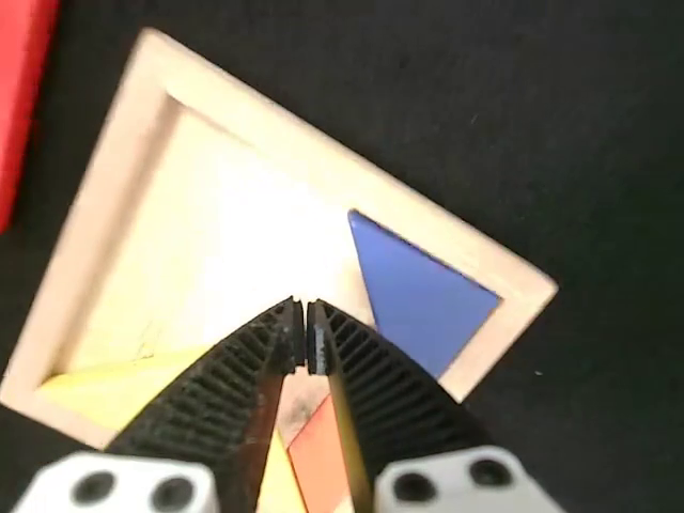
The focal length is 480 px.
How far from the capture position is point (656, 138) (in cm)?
13.0

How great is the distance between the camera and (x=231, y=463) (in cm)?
8.0

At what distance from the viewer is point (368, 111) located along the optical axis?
0.423 feet

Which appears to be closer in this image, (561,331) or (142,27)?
(142,27)

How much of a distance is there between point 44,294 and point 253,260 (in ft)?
0.203

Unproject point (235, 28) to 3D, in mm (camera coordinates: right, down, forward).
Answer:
(-26, -56, 125)

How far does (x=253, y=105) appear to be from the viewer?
0.125 m

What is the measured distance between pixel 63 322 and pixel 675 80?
0.183 metres

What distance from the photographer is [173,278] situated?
0.474 ft

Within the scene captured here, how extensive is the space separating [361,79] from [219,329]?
8.4 cm

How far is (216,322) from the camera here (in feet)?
0.488

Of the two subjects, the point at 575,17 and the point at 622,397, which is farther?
the point at 622,397

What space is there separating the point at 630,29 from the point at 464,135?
47 mm

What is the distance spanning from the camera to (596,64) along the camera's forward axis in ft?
0.407

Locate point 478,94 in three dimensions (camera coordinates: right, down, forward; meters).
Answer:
(0.037, -0.040, 0.127)

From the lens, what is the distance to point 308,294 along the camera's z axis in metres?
0.145

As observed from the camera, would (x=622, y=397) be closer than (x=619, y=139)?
No

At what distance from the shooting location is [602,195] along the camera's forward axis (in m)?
0.135

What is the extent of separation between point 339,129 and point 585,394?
11.5cm

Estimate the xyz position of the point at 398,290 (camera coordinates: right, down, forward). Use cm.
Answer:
(1.8, 1.2, 13.9)

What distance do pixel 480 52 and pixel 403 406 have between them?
0.089m
